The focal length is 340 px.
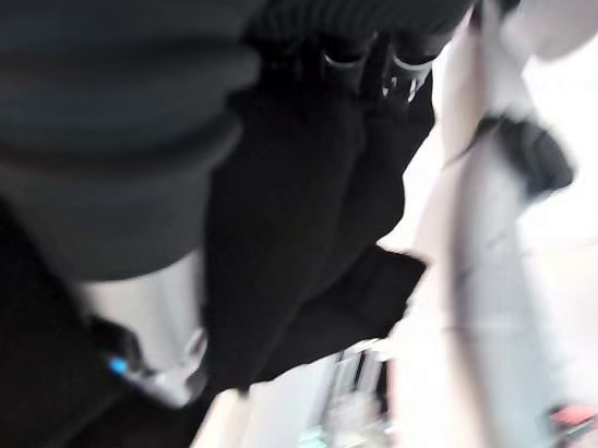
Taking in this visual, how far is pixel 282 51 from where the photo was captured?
90 millimetres

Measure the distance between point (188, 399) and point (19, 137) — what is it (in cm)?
7.1

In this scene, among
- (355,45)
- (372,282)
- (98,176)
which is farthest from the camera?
(372,282)

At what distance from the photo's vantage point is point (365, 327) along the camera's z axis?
6.48 inches

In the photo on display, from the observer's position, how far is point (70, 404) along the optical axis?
68 millimetres

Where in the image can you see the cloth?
(296, 201)

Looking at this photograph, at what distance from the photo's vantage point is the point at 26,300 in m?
0.063

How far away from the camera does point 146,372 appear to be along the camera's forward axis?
0.077 meters

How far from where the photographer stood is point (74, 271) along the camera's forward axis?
0.060m

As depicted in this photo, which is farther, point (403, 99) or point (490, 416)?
point (490, 416)

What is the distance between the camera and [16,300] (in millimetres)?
62

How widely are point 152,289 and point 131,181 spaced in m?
0.024

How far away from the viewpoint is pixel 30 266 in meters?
0.064

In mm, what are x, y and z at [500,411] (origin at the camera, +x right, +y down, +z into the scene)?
(126, 117, 218)

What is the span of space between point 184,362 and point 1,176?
0.053 metres

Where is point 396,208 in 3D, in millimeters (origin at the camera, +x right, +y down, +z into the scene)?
(35, -5, 125)

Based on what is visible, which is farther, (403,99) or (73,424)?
(403,99)
